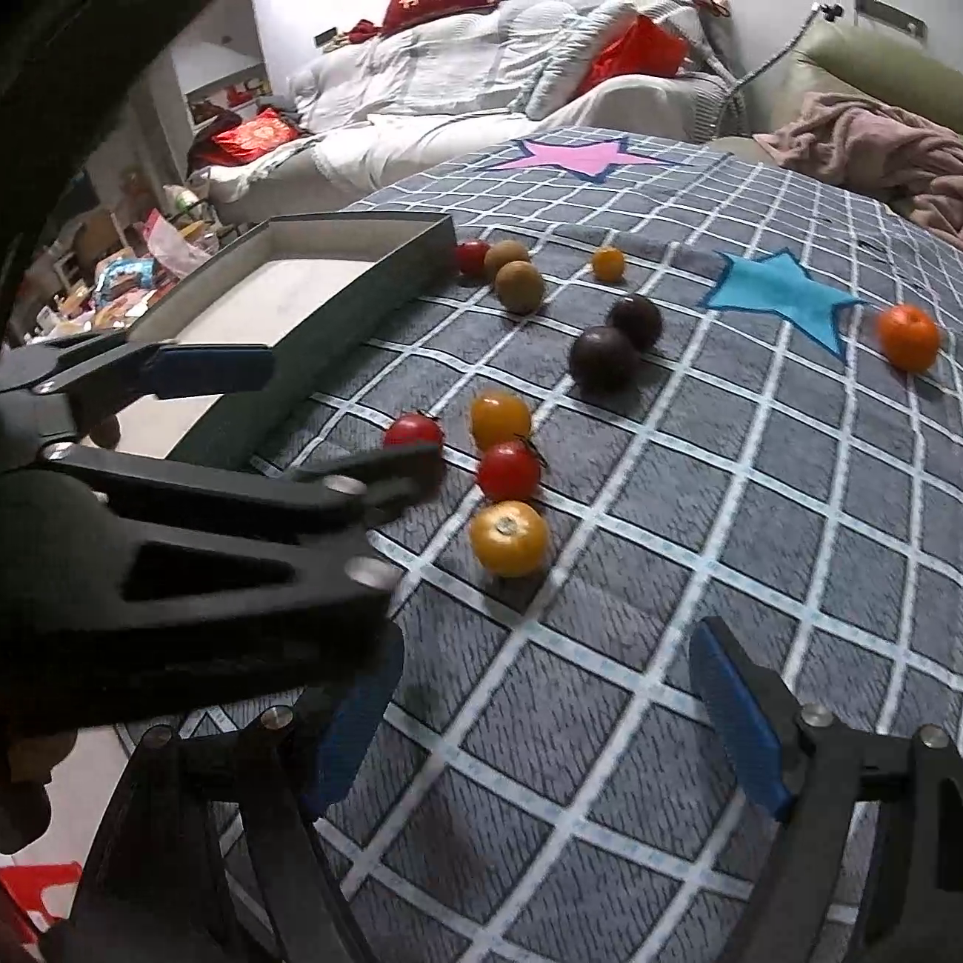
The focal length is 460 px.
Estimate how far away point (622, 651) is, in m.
0.125
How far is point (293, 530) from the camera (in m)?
0.071
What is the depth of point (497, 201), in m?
0.318
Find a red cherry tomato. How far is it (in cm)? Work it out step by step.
Position in the image: (509, 470)
Endpoints: (477, 473), (541, 469)
Apparent size = sqrt((541 - 477)**2 + (473 - 469)**2) = 64 px
Physical size ~ 2.0 cm
Depth = focal length * physical size / apparent size = 460 * 2.0 / 64 = 14.4 cm
